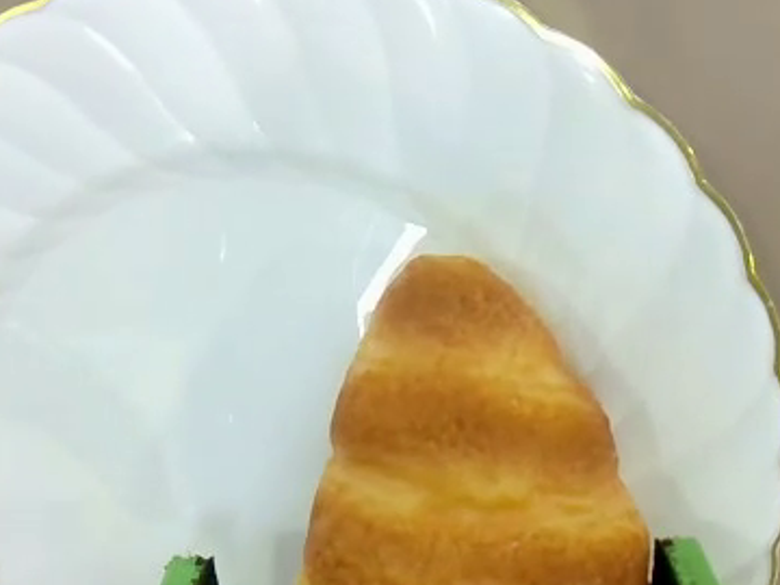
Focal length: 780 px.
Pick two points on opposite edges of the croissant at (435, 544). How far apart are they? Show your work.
Physical size ≈ 5.5 cm
Edge pixels: (306, 544), (648, 544)
Apparent size = 648 - 306 = 342 px
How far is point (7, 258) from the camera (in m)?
0.151
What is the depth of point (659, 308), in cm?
13.8
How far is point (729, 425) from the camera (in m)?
0.140
